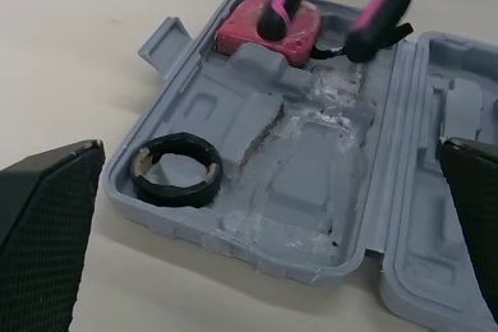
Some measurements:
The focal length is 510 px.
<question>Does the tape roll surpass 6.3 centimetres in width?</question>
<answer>no</answer>
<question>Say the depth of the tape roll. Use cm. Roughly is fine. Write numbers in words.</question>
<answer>twenty-two centimetres</answer>
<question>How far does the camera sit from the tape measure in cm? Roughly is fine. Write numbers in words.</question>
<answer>thirty-one centimetres</answer>
